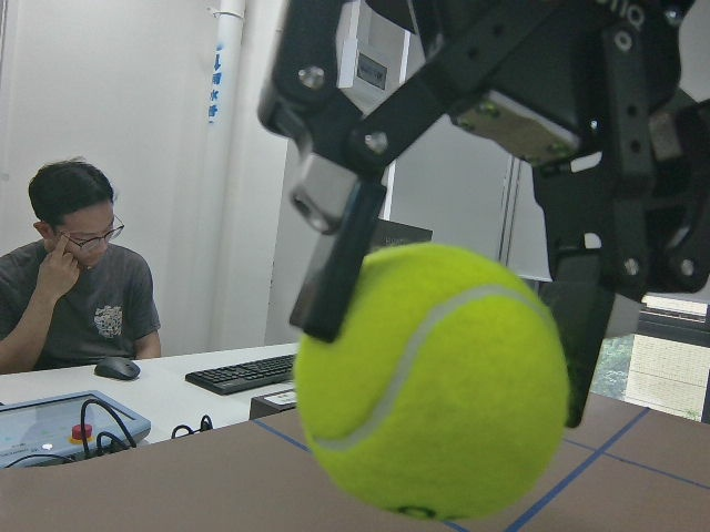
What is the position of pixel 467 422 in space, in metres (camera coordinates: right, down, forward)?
(0.022, 0.031, 0.102)

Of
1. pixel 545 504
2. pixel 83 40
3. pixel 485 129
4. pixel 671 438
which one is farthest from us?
pixel 83 40

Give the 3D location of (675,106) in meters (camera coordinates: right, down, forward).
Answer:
(0.090, -0.046, 0.145)

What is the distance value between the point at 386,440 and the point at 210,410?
104.5cm

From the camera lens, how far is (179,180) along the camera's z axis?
2.648 m

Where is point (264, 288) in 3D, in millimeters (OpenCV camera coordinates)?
(-429, 98, 2441)

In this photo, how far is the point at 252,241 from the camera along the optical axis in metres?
2.501

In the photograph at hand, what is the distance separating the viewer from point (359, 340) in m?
0.108

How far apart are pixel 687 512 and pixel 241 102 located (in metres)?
2.465

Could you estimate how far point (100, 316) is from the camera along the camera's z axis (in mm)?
1527

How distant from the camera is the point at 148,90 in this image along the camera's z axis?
248.8cm

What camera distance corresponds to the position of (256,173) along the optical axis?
2.506 meters

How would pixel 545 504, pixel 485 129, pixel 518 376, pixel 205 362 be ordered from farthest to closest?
pixel 205 362 → pixel 545 504 → pixel 485 129 → pixel 518 376

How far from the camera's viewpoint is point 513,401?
0.103m

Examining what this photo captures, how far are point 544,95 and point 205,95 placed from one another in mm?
2845

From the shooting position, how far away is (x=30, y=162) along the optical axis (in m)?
2.159

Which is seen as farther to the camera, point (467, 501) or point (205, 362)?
point (205, 362)

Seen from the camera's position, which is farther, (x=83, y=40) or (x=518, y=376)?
(x=83, y=40)

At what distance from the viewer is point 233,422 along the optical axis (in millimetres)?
1026

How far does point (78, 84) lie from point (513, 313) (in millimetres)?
2621

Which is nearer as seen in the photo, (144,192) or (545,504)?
(545,504)

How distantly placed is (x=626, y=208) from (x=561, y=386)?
2.04 inches

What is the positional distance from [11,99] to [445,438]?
8.341ft
